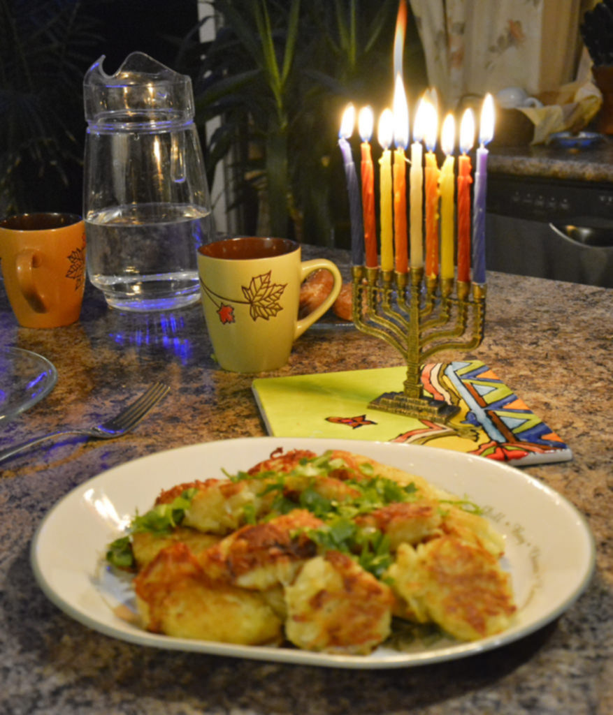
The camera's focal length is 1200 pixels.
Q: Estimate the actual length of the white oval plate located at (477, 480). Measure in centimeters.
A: 33.8cm
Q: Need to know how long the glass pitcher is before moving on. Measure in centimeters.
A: 26.3cm
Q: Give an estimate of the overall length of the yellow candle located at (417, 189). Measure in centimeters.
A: 12.8cm
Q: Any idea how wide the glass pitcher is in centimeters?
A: 12.5cm
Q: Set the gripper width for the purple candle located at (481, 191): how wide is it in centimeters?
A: 0.7cm
